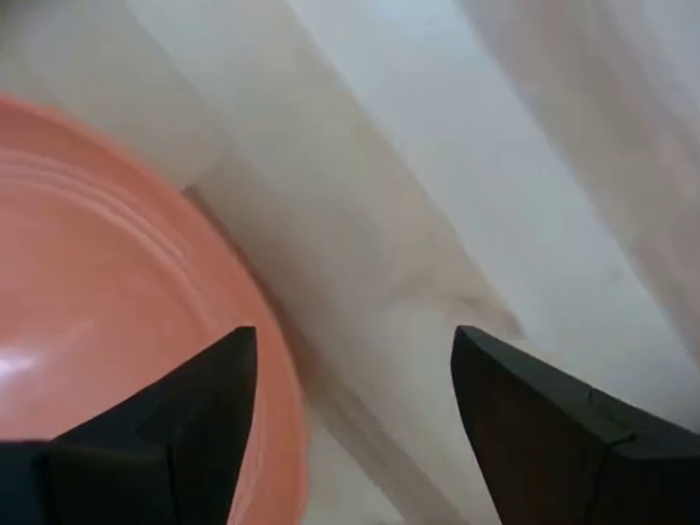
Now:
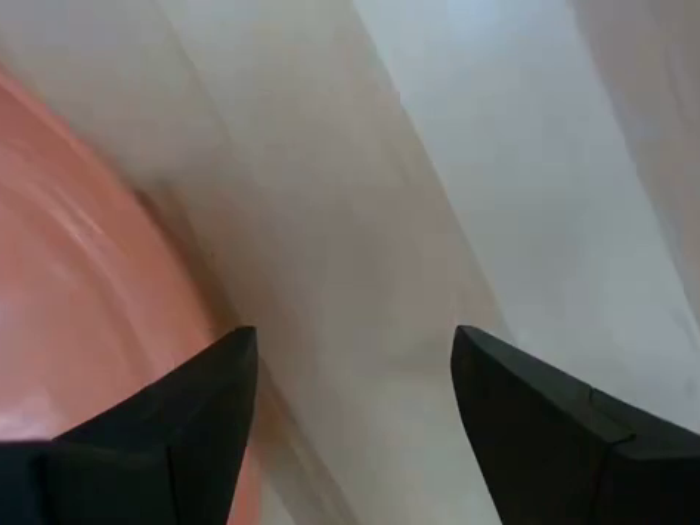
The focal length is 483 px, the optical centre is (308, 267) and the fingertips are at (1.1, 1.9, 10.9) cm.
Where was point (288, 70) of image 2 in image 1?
[270, 87]
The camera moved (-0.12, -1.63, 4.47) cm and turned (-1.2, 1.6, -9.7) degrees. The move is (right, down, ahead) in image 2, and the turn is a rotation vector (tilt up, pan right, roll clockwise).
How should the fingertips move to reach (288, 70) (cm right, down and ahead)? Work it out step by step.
Match in image 1: (270, 87)
Lens distortion: small
Corrected for the turn = (270, 87) rotated by (1.2, -1.6, 9.7) degrees = (288, 70)
Disparity in x = 288 − 288 = 0 px, too small to triangulate
Estimated depth ≈ 12.9 cm
Right of the camera = (x − centre x) × depth ÷ focal length = (288 − 308) × 12.9 ÷ 483 = -0.5 cm
Down from the camera = (y − centre y) × depth ÷ focal length = (70 − 267) × 12.9 ÷ 483 = -5.3 cm
From the fingertips = (right, down, depth) − fingertips = (-0.5, -5.3, 12.9) − (1.1, 1.9, 10.9) = (-1.6, -7.2, 2.0) cm
Would the fingertips close on that exact spot? no
